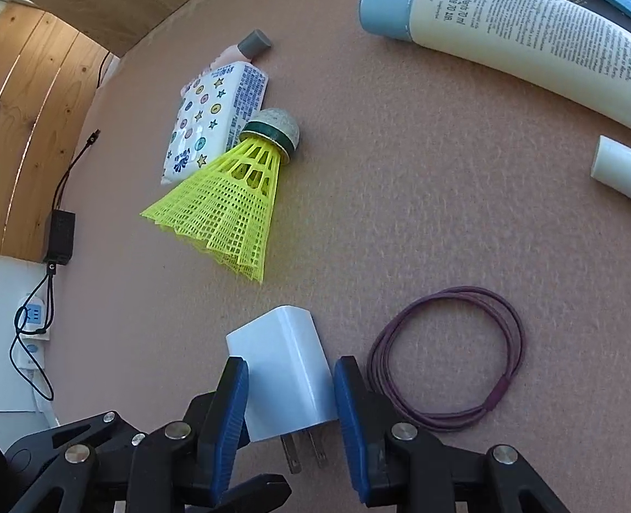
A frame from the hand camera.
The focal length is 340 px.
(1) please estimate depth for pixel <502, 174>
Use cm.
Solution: 10.6 cm
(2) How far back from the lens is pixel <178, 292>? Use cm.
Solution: 19.7 cm
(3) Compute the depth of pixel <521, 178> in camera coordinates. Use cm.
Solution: 10.2 cm
